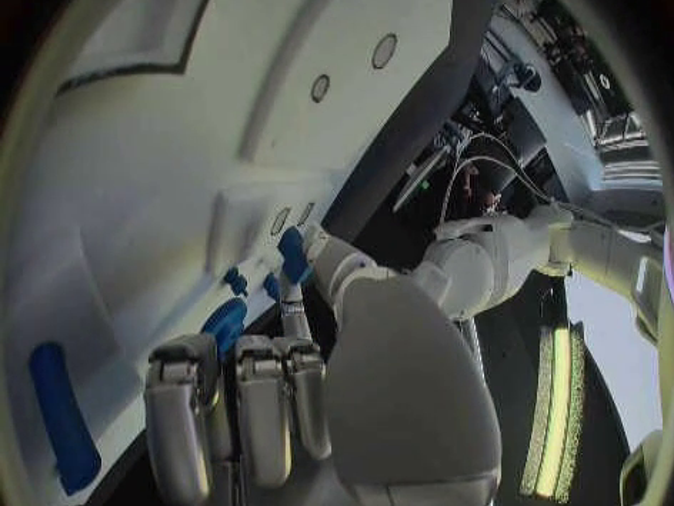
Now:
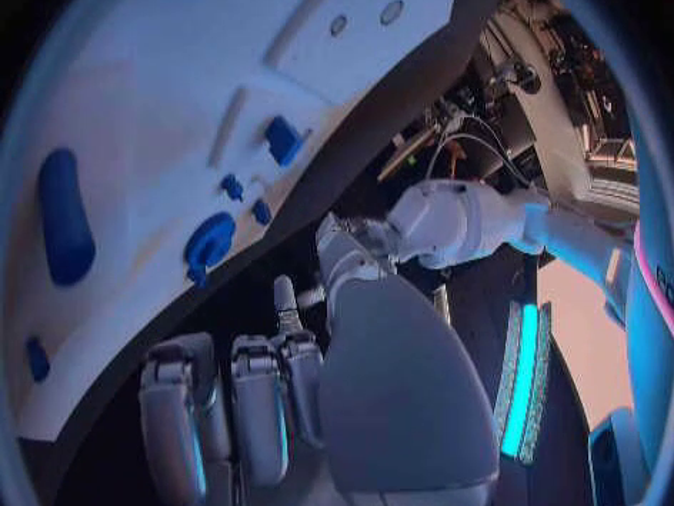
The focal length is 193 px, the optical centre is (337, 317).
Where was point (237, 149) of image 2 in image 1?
[232, 250]
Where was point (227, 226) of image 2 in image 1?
[238, 313]
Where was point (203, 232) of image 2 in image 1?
[213, 324]
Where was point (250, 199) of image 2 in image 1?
[258, 280]
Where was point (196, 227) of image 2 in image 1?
[204, 322]
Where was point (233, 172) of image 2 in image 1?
[234, 266]
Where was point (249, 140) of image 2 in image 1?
[243, 234]
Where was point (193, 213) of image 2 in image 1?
[199, 311]
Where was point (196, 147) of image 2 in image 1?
[186, 263]
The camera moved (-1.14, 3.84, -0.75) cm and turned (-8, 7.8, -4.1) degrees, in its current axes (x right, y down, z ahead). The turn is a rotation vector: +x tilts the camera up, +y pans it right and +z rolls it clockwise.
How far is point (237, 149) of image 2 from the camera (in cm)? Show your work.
In image 1: (232, 250)
Lens distortion: too large to triangulate
Depth ≈ 10.5 cm
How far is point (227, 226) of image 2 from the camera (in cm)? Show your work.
In image 1: (238, 313)
Lens distortion: too large to triangulate
Depth ≈ 16.9 cm
